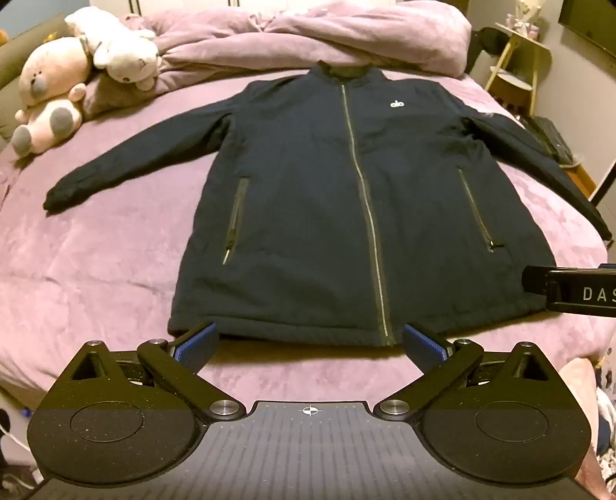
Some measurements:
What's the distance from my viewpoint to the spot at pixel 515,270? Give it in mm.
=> 307 millimeters.
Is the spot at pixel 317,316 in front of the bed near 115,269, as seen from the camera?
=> Yes.
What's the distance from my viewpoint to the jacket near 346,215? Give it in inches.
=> 14.3 inches.
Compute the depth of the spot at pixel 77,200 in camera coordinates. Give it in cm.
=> 42.8 centimeters.
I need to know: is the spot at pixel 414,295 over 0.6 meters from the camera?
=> No.
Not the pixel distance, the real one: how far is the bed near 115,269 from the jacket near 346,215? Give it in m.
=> 0.334 meters.
